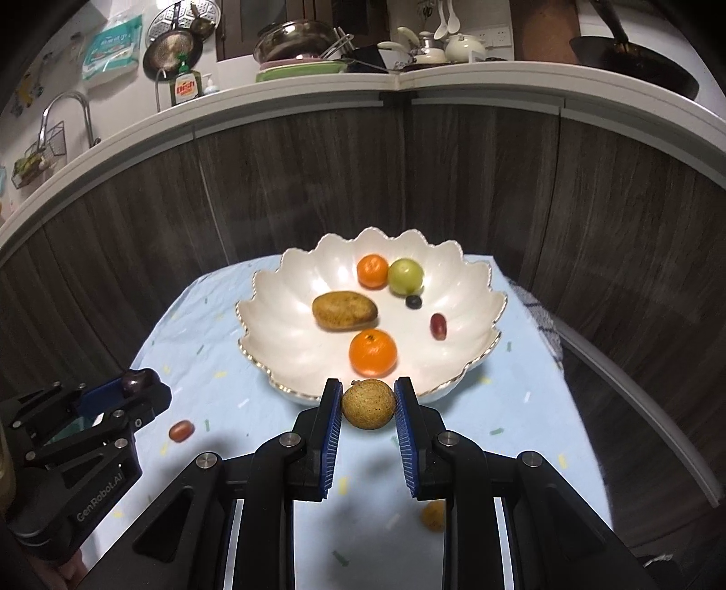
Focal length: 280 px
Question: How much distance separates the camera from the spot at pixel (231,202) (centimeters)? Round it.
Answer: Approximately 48 centimeters.

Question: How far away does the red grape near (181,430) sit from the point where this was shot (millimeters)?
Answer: That's 221 millimeters.

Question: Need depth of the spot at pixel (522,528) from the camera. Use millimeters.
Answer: 43 millimeters or so.

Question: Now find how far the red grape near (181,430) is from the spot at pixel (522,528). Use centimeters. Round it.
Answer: Approximately 30 centimeters.

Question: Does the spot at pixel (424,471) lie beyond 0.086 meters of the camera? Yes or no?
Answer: no

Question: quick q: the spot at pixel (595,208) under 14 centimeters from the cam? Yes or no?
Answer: no

